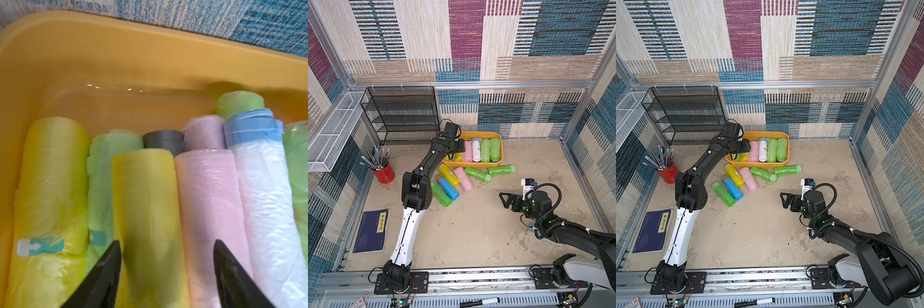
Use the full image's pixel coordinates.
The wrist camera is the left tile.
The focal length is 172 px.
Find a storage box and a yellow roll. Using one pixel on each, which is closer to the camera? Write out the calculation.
Storage box: pixel (36, 53), depth ≈ 13.1 cm
Yellow roll: pixel (148, 207), depth ≈ 9.5 cm
Depths: 9.5 < 13.1
Answer: yellow roll
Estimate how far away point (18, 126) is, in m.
0.134
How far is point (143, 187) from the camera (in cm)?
9.7
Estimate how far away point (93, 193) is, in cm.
13.2
